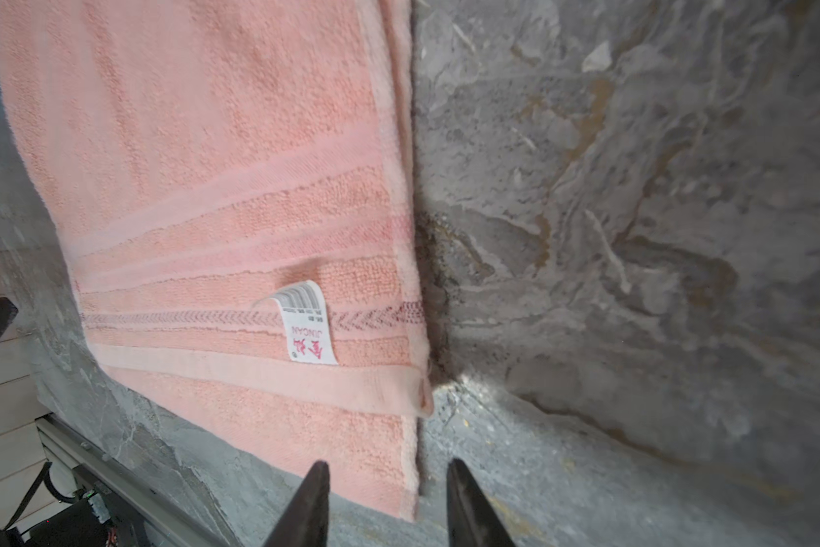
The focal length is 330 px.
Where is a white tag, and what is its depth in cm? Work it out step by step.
Location: (299, 299)
Opposite edges: (291, 284), (319, 363)
Span in pixels = sqrt((319 - 291)^2 + (363 - 284)^2) = 84 px
Actual span: about 3.3 cm
Distance = focal length * actual span / span in pixels = 330 * 3.3 / 84 = 13.0 cm
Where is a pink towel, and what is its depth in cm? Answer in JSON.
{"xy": [210, 124], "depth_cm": 13.4}
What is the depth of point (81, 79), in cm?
18.5
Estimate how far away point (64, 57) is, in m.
0.19
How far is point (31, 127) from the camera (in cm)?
23.2
